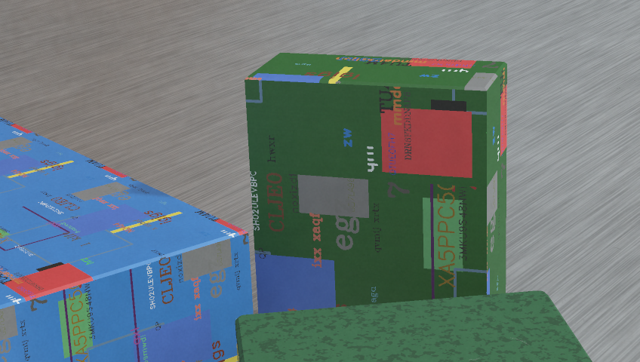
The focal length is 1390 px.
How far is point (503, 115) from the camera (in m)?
0.425
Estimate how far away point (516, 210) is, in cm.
56.2
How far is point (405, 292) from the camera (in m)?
0.426
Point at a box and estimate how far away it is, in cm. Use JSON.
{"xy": [376, 179], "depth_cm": 41.7}
